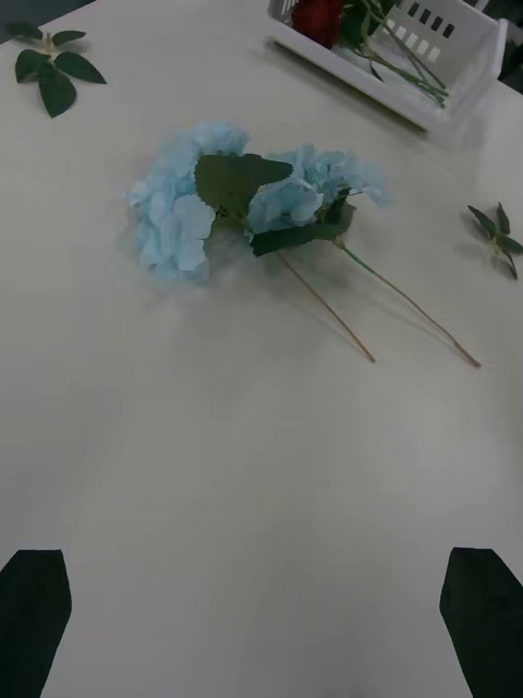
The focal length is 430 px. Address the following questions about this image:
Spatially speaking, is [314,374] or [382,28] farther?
[382,28]

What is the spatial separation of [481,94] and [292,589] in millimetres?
702

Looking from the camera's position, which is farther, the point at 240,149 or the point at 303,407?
the point at 240,149

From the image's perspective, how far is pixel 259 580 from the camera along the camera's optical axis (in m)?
0.299

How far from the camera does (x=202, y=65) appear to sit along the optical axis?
59.3 cm

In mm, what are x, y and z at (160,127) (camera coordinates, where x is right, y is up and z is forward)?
(-116, 263, 502)

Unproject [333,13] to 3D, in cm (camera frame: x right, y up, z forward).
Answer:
(11.7, 52.4, 65.8)

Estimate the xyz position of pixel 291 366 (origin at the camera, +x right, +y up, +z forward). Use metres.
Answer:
(0.030, -0.016, 0.394)

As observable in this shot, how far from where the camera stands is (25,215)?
38.5 centimetres

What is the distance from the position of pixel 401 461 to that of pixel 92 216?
1.207 ft

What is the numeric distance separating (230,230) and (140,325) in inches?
6.12

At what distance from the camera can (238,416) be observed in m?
0.355

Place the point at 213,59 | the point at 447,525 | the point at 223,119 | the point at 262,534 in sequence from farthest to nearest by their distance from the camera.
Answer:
the point at 213,59 > the point at 223,119 > the point at 447,525 > the point at 262,534

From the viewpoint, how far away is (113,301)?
37.0 cm

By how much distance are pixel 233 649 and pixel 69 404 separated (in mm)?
203

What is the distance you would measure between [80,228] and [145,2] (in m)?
0.464

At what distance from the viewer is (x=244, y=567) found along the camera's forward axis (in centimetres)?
30.0

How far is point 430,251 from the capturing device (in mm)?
547

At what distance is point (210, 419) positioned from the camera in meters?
0.345

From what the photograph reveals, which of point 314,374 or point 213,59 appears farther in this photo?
point 213,59

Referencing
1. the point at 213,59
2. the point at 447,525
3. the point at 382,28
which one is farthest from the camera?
the point at 382,28

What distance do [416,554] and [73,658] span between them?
25.6 cm

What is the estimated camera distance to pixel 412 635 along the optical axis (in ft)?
1.025
